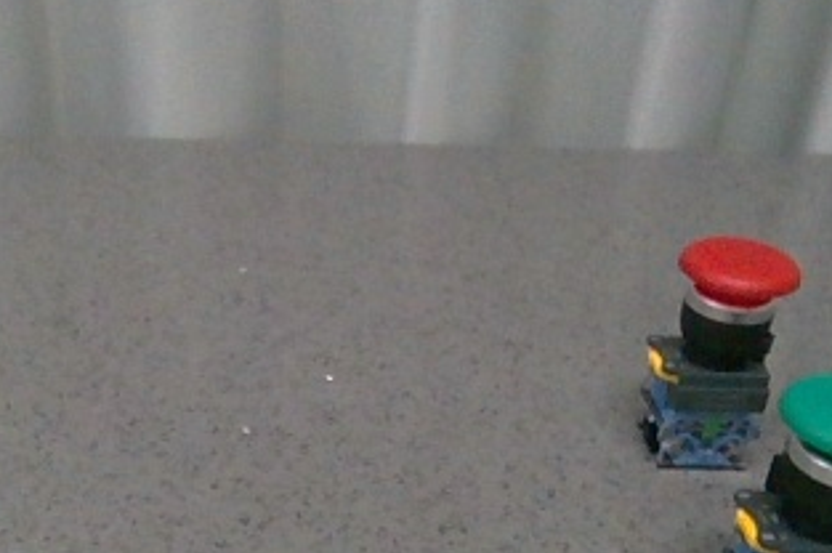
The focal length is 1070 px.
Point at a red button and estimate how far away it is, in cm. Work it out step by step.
Location: (737, 269)
Opposite edges: (684, 272), (798, 272)
Span in pixels = 798 - 684 = 114 px
Real span ≈ 3.6 cm
Distance = focal length × real span / span in pixels = 1070 × 3.6 / 114 = 33.8 cm
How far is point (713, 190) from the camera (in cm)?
61.6
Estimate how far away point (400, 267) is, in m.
0.513
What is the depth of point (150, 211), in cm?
56.8
